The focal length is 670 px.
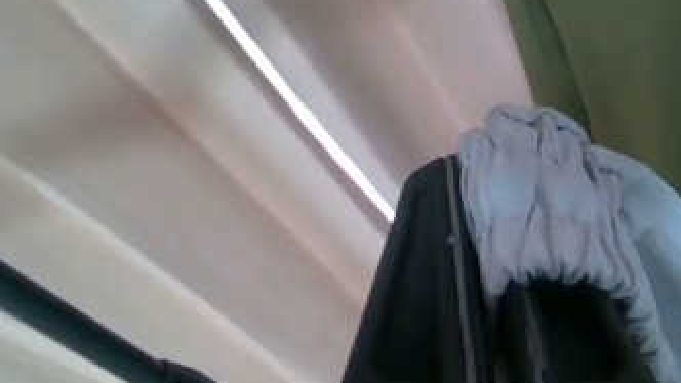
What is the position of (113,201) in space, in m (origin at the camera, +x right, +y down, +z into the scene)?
(-0.216, 0.011, 0.668)

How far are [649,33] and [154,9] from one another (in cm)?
37.1

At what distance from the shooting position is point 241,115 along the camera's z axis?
633 mm

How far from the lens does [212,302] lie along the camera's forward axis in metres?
0.788

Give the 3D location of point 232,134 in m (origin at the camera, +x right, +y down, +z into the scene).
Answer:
(-0.103, -0.055, 0.667)

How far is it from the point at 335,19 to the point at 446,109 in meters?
0.169

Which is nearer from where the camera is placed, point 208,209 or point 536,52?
point 536,52

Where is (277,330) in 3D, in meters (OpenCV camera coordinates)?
(-0.080, 0.181, 0.871)

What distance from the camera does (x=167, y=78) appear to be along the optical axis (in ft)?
2.040

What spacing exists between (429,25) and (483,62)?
7.0 cm

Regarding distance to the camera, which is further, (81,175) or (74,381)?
(74,381)

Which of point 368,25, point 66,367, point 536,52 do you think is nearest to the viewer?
point 536,52

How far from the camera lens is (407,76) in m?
0.653

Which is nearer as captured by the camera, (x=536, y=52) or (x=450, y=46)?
(x=536, y=52)

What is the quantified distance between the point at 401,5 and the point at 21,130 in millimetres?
344

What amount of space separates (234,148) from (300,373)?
1.287ft

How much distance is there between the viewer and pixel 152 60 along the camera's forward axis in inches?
23.80

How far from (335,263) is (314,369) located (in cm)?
19.2

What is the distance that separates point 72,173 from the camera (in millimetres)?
636

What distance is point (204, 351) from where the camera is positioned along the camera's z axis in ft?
2.968

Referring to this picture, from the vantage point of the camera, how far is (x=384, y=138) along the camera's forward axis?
0.671 metres

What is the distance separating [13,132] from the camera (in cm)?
59.5

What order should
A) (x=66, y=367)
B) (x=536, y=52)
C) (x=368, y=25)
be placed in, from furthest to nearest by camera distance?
(x=66, y=367) → (x=368, y=25) → (x=536, y=52)
